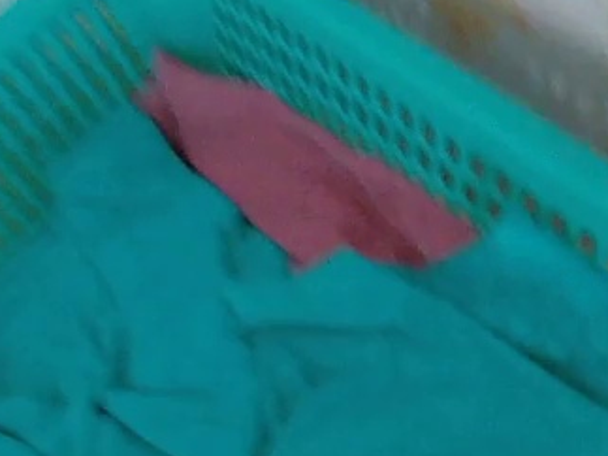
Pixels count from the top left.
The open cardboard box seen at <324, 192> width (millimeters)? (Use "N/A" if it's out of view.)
N/A
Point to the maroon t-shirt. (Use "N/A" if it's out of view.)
<285, 174>
